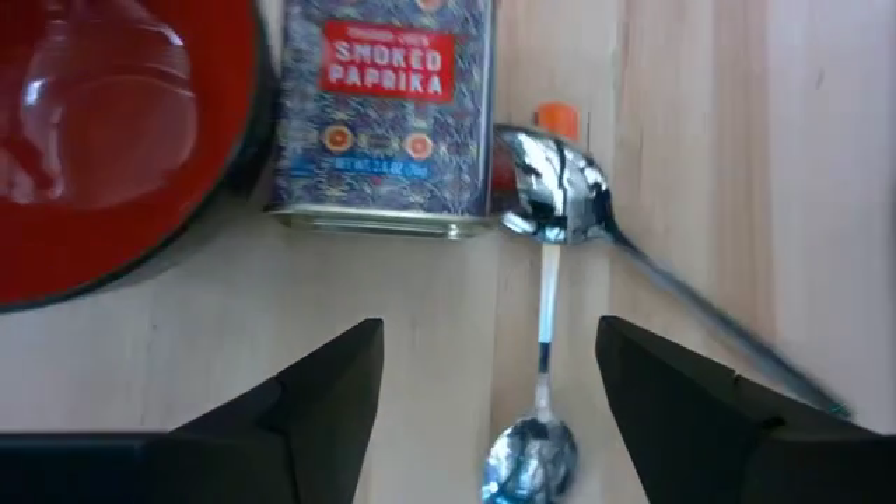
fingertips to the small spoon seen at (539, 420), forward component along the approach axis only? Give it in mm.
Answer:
It's 41 millimeters.
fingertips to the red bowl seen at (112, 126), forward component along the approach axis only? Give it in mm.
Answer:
It's 36 millimeters.
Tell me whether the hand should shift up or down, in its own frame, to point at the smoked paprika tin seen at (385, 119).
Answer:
Move the gripper up.
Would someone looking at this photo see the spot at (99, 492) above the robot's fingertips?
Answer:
No.
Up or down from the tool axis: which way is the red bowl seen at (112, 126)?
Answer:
In gripper coordinates, the vertical direction toward the red bowl seen at (112, 126) is up.
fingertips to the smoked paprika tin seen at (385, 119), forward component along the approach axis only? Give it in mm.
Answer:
It's 37 millimeters.
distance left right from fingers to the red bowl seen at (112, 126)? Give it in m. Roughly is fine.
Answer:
About 0.11 meters to the left.
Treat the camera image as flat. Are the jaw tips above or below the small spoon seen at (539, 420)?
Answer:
The jaw tips appear above the small spoon seen at (539, 420) in the camera image.
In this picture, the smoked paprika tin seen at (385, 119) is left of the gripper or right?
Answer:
Left, as far as I can tell.
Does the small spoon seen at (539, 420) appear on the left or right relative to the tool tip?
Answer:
Right, I think.
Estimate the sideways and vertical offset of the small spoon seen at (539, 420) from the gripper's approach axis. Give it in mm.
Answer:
Move 23 millimeters to the right and 60 millimeters down.
